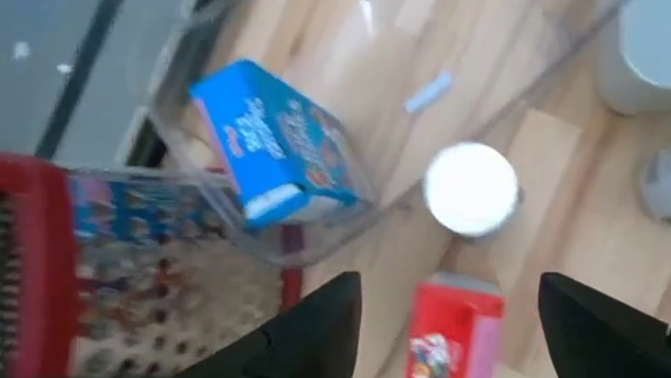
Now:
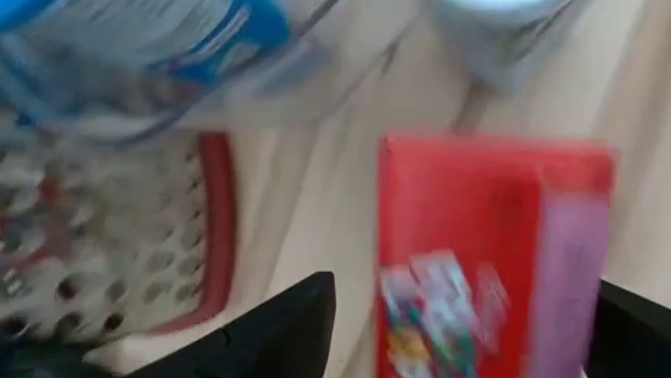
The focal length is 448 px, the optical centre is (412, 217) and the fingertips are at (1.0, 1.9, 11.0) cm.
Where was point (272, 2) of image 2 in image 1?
[352, 194]
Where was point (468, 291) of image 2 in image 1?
[445, 351]
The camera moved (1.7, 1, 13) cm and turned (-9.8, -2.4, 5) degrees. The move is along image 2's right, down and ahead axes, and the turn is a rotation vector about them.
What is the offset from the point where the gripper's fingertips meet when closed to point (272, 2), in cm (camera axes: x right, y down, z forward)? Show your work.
Match in image 1: (352, 194)
Lens distortion: small
Without the rotation = (352, 194) rotated by (9.8, 2.4, -5) degrees = (365, 121)
Parallax in y = 121 - 2 = 119 px
Pixels from centre = 121 - 217 = -96 px
Depth = (focal length * move down - pixels from centre * move ahead) / parallax = (448 * 1 - (-96) * 13) / 119 = (448 - (-1248)) / 119 = 1696 / 119 = 14.3 cm
Right of the camera = (x - centre x) * depth / focal length = (272 - 412) * 14.3 / 448 = -4.5 cm
Down from the camera = (y - centre y) * depth / focal length = (2 - 217) * 14.3 / 448 = -6.9 cm
From the fingertips = (right, down, depth) - fingertips = (-4.5, -6.9, 14.3) - (1.0, 1.9, 11.0) = (-5.5, -8.8, 3.3) cm
Would the fingertips close on that exact spot? no
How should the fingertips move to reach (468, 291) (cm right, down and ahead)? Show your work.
Match in image 1: (445, 351)
Lens distortion: small
Without the rotation = (445, 351) rotated by (9.8, 2.4, -5) degrees = (470, 267)
Parallax in y = 267 - 291 = -24 px
Pixels from centre = 267 - 217 = 50 px
Depth = (focal length * move down - pixels from centre * move ahead) / parallax = (448 * 1 - 50 * 13) / (-24) = (448 - 650) / (-24) = -202 / (-24) = 8.4 cm
Right of the camera = (x - centre x) * depth / focal length = (468 - 412) * 8.4 / 448 = 1.1 cm
Down from the camera = (y - centre y) * depth / focal length = (291 - 217) * 8.4 / 448 = 1.4 cm
From the fingertips = (right, down, depth) - fingertips = (1.1, 1.4, 8.4) - (1.0, 1.9, 11.0) = (0.1, -0.5, -2.6) cm
Would the fingertips close on that exact spot? maybe
